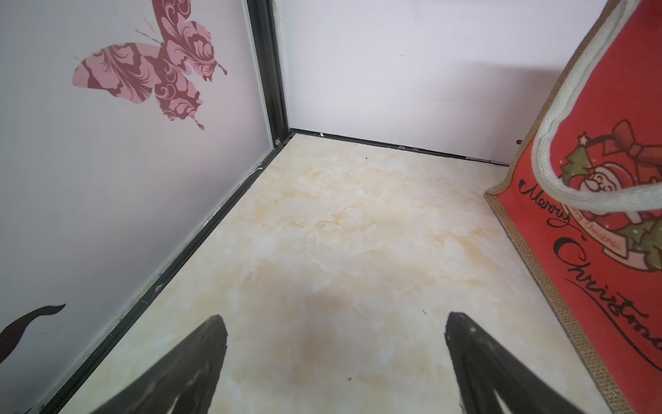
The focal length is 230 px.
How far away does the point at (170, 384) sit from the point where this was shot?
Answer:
It's roughly 2.7 inches from the lens.
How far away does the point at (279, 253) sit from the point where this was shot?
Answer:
It's roughly 10.3 inches from the lens.
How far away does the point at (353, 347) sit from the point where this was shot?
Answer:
It's roughly 7.7 inches from the lens.
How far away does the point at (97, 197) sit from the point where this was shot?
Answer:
It's roughly 9.0 inches from the lens.
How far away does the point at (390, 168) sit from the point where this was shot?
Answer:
It's roughly 15.0 inches from the lens.
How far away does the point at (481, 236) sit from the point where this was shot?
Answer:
It's roughly 11.2 inches from the lens.
